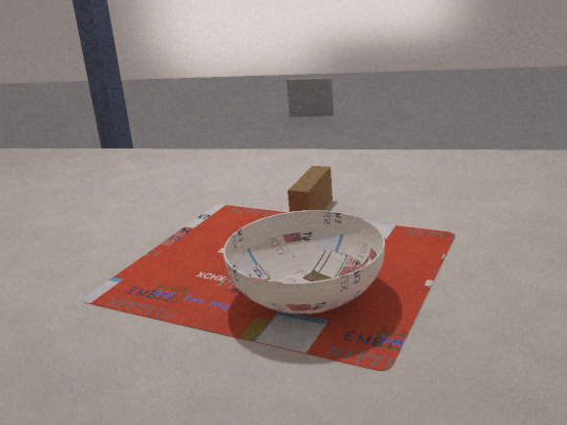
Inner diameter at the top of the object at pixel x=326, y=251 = 17 cm
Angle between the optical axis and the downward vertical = 67°
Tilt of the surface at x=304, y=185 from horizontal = 1°
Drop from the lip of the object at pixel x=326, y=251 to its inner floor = 6 cm
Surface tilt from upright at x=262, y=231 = 12°
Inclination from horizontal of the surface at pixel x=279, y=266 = 35°
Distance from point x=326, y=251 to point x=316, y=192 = 15 cm
